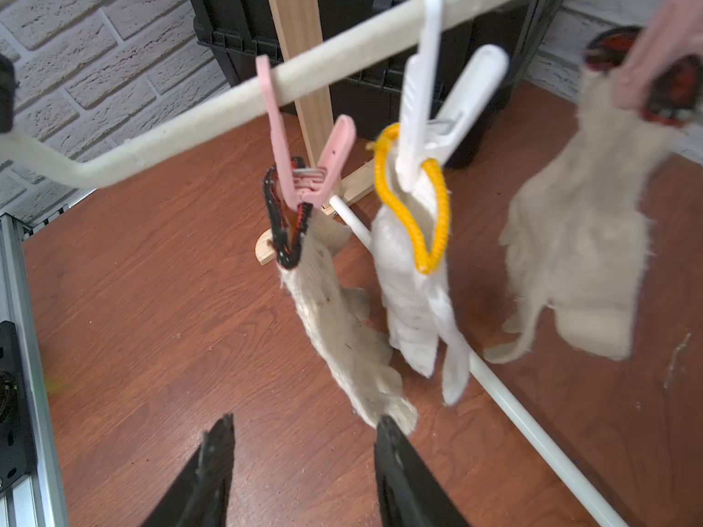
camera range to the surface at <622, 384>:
28.7 centimeters.
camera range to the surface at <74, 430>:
30.1 centimeters.
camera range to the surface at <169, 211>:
41.3 centimeters.
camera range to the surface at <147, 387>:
31.4 centimeters.
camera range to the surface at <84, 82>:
42.0 centimeters.
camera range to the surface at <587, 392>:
28.6 centimeters.
